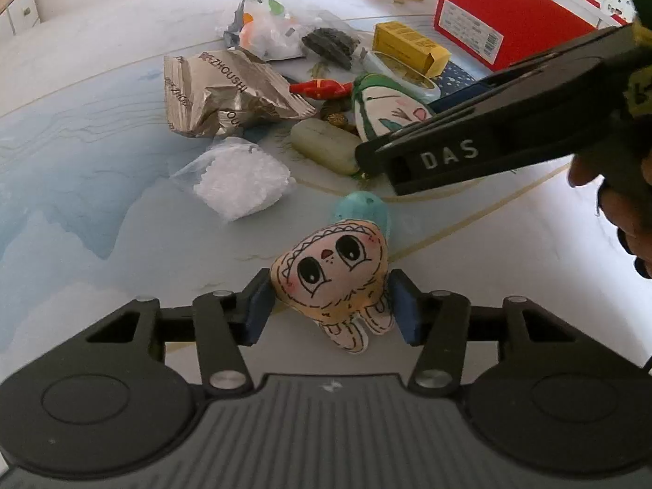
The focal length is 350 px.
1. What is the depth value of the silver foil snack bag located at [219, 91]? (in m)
That's 0.227 meters.
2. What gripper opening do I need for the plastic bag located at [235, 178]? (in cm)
About 4.9 centimeters, judging by the image.
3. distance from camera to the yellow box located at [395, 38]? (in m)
It's 0.316 meters away.
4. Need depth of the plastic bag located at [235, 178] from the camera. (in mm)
Roughly 202 millimeters.
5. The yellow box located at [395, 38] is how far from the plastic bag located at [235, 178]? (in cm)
roughly 22.0 centimeters
